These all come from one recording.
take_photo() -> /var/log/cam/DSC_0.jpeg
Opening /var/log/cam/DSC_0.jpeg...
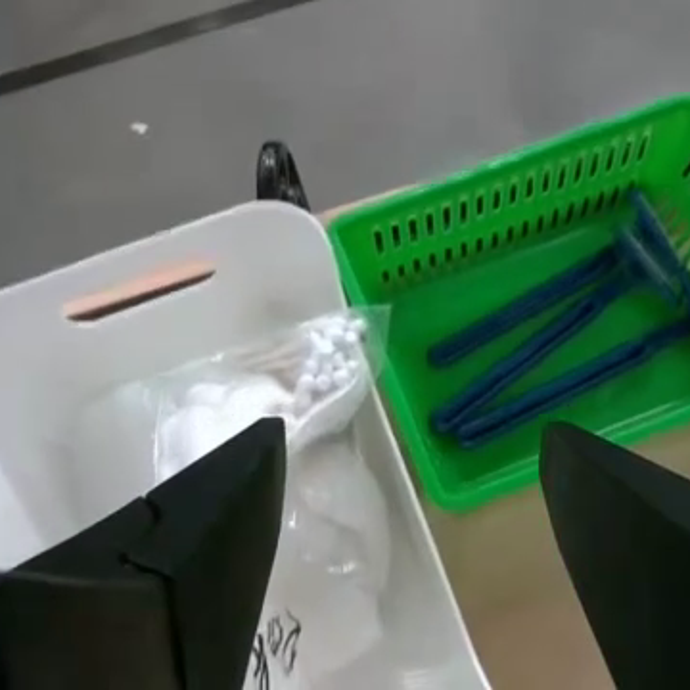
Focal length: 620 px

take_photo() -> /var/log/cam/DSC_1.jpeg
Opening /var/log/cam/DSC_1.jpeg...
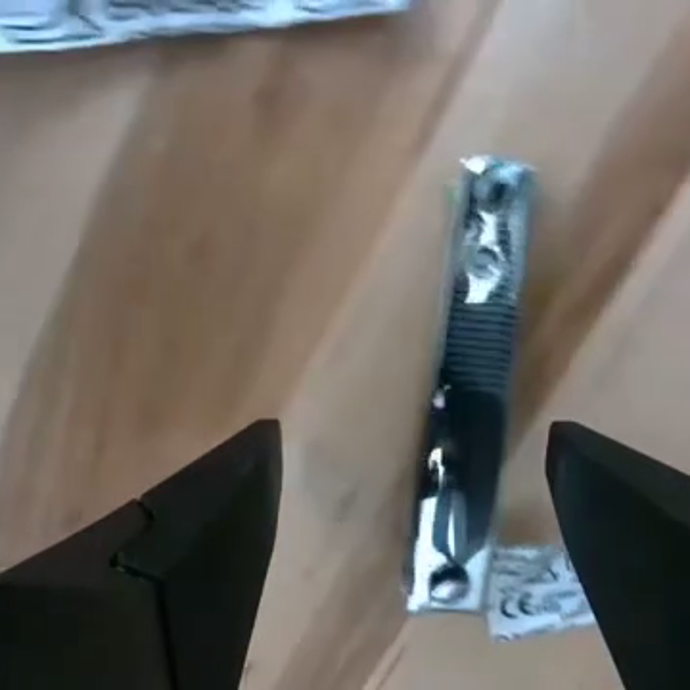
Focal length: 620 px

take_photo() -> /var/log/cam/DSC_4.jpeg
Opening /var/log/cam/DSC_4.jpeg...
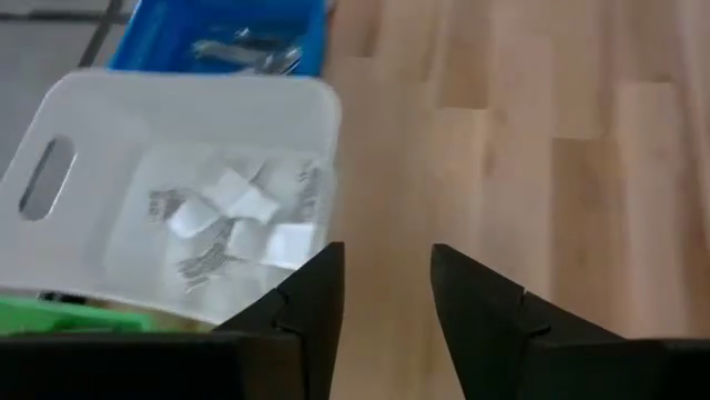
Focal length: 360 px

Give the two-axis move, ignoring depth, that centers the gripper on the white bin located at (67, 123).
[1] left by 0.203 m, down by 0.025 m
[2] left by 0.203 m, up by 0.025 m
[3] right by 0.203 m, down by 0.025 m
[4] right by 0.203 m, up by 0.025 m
2
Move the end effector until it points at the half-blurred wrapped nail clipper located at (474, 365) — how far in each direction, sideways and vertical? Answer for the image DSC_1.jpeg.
right by 0.010 m, up by 0.015 m
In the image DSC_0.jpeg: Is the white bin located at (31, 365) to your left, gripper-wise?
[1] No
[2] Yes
2
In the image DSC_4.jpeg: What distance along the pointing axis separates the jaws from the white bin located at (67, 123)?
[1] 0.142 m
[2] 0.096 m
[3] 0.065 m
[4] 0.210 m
1
